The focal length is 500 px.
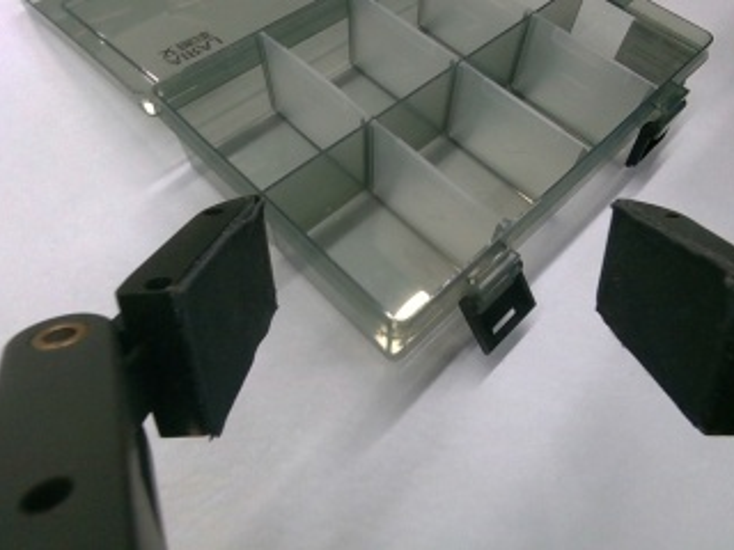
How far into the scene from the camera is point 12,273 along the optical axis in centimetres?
19.5

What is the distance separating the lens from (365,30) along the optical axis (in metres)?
0.226

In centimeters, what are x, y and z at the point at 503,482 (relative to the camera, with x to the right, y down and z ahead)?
(4.4, 6.7, 15.8)

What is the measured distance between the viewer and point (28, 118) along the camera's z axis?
0.764ft

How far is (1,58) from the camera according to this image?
0.251 m

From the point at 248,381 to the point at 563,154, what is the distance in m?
0.140

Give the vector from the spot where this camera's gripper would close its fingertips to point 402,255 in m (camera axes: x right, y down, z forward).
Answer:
(0.001, -0.003, 0.092)

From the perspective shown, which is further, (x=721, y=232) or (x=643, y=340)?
(x=721, y=232)

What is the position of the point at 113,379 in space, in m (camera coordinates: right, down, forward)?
(-0.032, 0.013, 0.066)

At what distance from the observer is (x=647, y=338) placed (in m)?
0.092

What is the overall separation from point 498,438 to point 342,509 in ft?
0.182

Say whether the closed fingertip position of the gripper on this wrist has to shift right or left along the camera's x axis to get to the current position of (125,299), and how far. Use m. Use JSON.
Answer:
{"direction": "left", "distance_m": 0.049}

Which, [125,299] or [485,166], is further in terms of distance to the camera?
[485,166]

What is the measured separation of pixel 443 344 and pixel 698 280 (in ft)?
0.360

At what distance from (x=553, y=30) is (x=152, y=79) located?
17.2 cm

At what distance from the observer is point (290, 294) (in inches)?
7.52

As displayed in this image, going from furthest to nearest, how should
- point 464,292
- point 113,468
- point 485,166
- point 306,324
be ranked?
point 485,166
point 306,324
point 464,292
point 113,468

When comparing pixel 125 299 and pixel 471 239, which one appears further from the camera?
pixel 471 239

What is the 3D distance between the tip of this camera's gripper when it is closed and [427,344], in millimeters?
80

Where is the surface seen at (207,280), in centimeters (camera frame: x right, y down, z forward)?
(-2.6, 0.1, 8.3)

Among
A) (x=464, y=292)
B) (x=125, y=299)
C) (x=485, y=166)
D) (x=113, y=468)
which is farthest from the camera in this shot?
(x=485, y=166)

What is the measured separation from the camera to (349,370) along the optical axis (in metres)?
0.177

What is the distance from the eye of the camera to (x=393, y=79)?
233 mm

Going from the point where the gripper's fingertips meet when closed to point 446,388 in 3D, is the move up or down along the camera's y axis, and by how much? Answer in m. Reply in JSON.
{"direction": "down", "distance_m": 0.045}

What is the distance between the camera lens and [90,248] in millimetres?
200

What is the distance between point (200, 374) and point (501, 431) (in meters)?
0.117

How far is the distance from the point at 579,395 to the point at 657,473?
0.035m
